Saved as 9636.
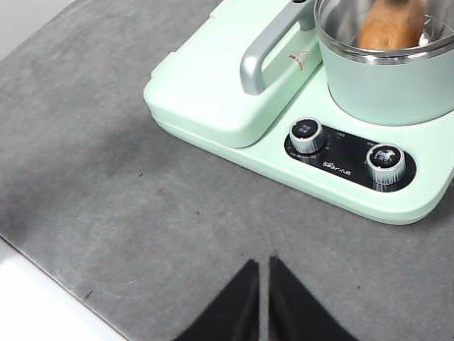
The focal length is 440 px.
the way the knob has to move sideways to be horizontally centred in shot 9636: left.
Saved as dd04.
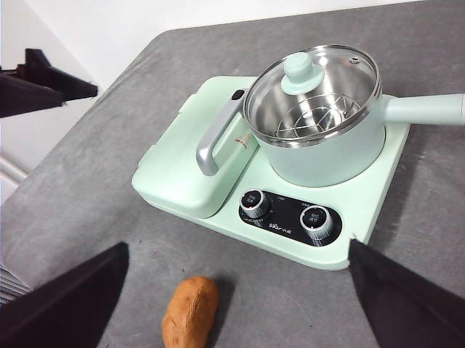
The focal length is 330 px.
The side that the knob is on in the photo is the right.
